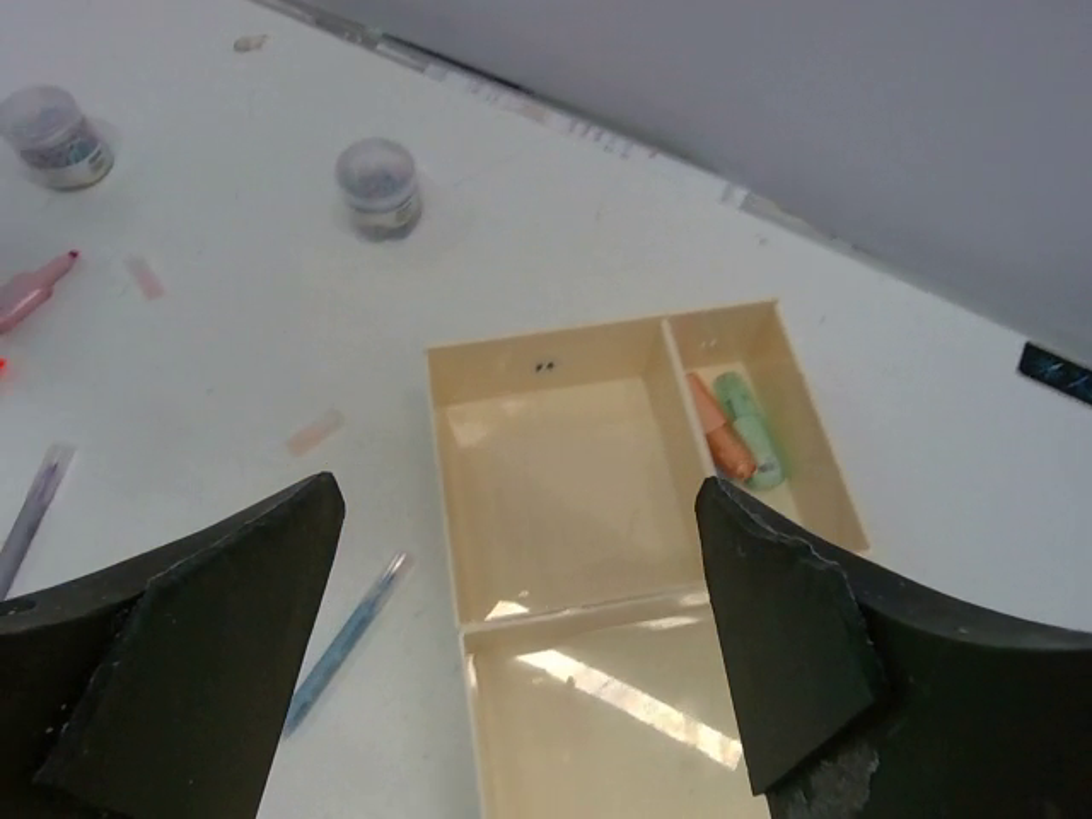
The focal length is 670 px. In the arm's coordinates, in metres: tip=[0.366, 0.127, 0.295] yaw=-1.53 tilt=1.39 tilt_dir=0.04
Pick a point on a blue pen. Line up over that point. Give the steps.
Blue pen: at (362, 618)
Going straight down, the gripper lands at: (525, 671)
Offset right in the picture ≈ -0.097 m
Offset up in the picture ≈ 0.028 m
Picture right, in the arm's axes = (cos(yaw), sin(yaw)) = (cos(-1.53), sin(-1.53)) = (0.041, -0.999)
Picture up, in the arm's axes = (-sin(yaw), cos(yaw)) = (0.999, 0.041)
Move = offset right * picture right + offset up * picture up = -0.097 * (0.041, -0.999) + 0.028 * (0.999, 0.041) = (0.024, 0.098) m
New position = tip + move = (0.366, 0.127) + (0.024, 0.098) = (0.390, 0.225) m
Length of the move = sqrt(0.024^2 + 0.098^2) = 0.101 m
Already lined up (within 0.02 m)? 0.101 >= 0.02, so no
